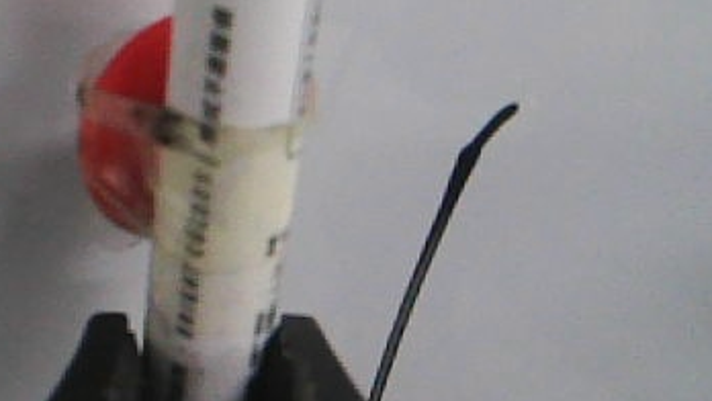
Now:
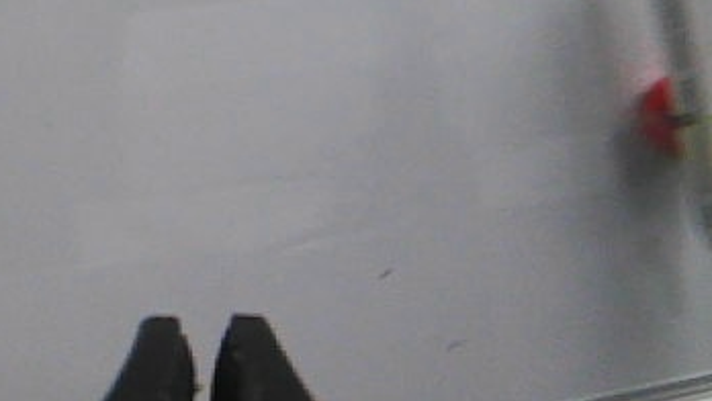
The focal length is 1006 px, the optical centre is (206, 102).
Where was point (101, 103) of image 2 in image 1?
out of view
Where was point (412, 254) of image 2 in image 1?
out of view
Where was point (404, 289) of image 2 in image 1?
out of view
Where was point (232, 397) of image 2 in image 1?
on the gripper
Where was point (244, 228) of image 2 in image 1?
out of view
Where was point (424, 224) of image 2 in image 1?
out of view
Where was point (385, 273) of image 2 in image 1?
out of view
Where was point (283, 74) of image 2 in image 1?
out of view
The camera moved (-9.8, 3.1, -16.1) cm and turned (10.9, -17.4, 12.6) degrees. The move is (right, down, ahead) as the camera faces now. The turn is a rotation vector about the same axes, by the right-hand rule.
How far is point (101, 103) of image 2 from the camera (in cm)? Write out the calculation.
Match in image 1: out of view, so can't triangulate
Estimated depth ≈ 25.9 cm
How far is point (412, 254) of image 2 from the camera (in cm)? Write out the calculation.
Match in image 1: out of view, so can't triangulate
Estimated depth ≈ 29.2 cm
